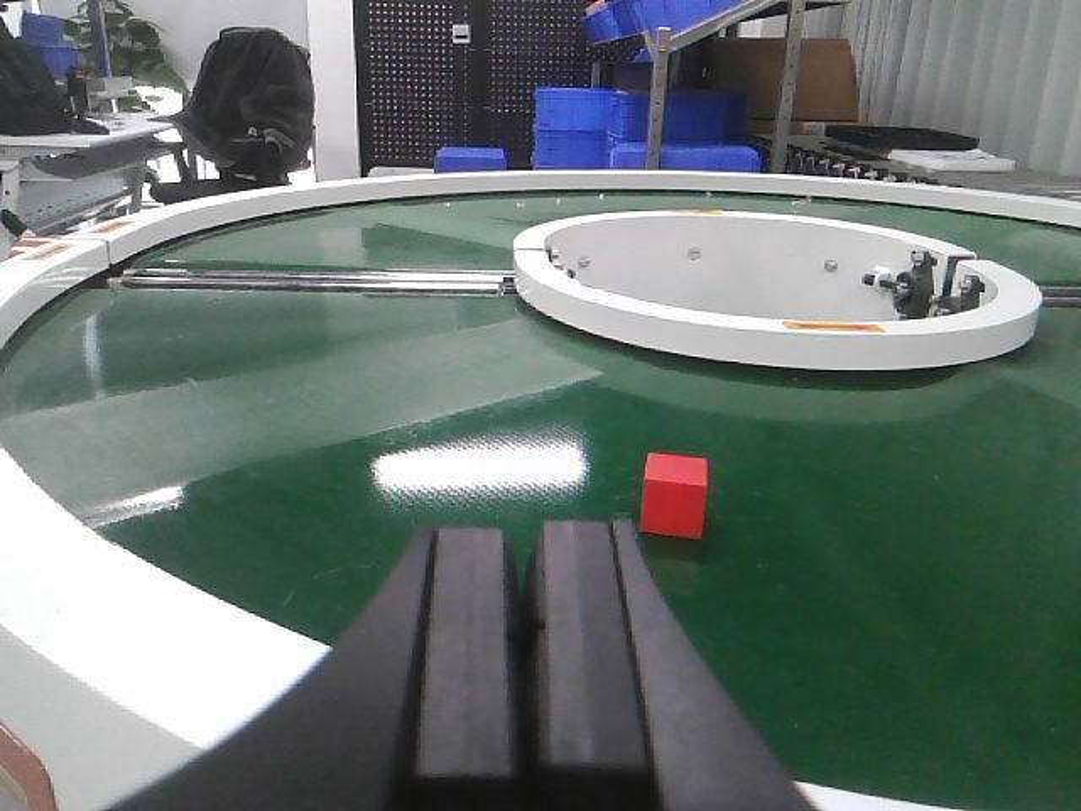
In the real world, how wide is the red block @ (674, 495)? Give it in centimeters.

3.6 cm

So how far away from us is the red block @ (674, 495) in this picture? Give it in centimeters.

46.8 cm

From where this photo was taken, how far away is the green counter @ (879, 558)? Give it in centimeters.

46.1 cm

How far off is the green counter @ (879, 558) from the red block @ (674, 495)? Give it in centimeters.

11.5 cm

